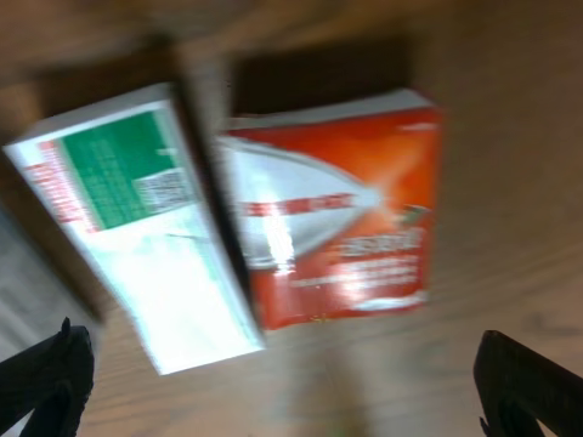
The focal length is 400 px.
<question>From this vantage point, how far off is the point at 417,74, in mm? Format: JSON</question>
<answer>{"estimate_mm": 148}</answer>
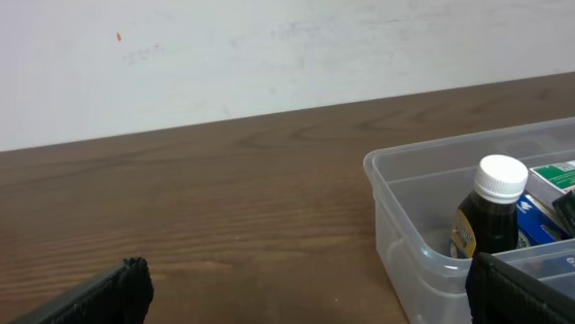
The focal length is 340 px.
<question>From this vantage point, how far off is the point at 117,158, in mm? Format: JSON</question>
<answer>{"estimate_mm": 536}</answer>
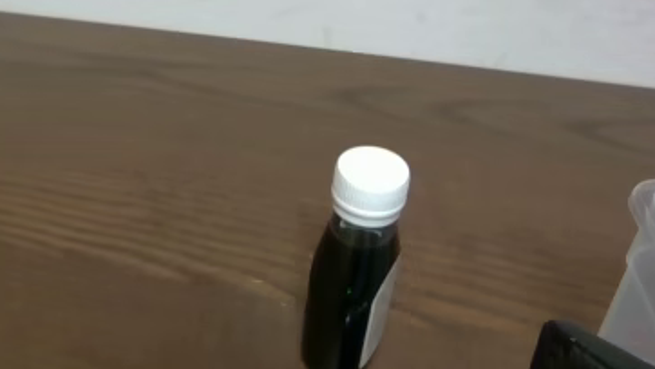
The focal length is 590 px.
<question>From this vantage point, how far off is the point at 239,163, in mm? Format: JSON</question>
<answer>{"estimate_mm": 428}</answer>
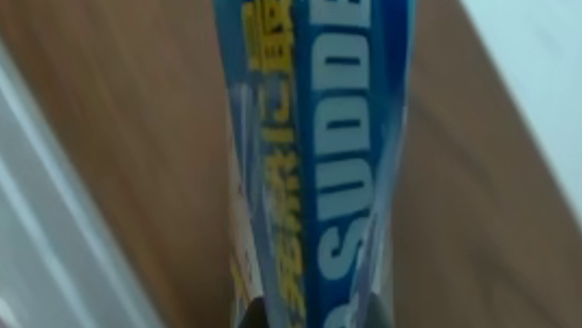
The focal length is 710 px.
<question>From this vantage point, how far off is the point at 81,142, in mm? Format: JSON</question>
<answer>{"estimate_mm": 302}</answer>
